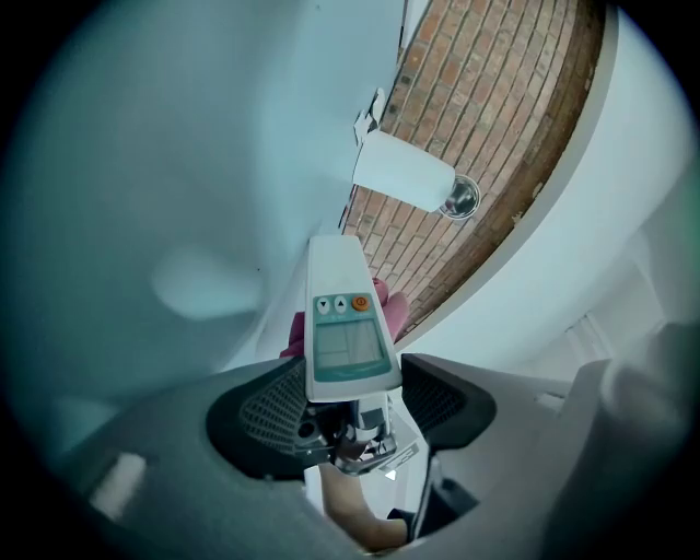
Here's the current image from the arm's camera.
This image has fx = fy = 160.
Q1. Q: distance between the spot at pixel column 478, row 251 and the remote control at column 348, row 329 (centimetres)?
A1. 83.5 centimeters

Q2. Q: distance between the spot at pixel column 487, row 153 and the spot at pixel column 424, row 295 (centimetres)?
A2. 74.7 centimeters

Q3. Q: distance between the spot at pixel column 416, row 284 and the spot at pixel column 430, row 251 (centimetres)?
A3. 22.2 centimeters

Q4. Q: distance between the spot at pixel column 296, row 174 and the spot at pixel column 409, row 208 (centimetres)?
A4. 60.3 centimeters

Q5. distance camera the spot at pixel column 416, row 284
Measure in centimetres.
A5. 86.3 centimeters

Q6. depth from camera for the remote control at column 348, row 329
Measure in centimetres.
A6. 9.7 centimeters

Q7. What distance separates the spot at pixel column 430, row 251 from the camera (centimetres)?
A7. 71.5 centimeters

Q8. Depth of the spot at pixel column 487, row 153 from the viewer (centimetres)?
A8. 40.9 centimeters

